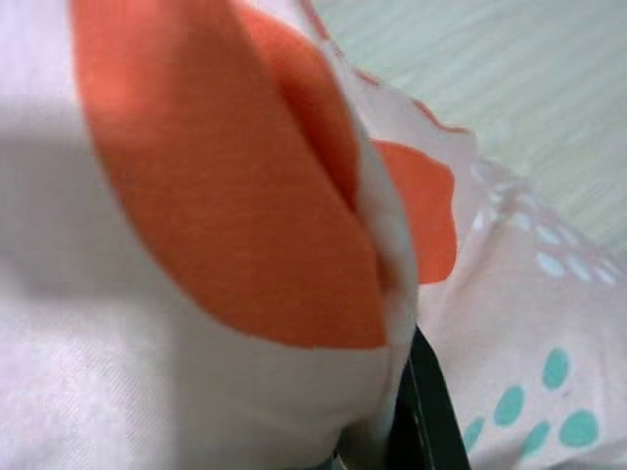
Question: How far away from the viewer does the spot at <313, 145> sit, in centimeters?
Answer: 6.5

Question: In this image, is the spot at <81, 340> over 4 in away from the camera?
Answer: no

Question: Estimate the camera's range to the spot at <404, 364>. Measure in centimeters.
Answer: 6.5

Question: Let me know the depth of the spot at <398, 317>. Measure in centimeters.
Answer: 6.3

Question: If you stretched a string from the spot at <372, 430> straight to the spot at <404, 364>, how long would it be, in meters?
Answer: 0.013

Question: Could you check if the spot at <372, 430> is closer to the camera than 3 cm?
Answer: no

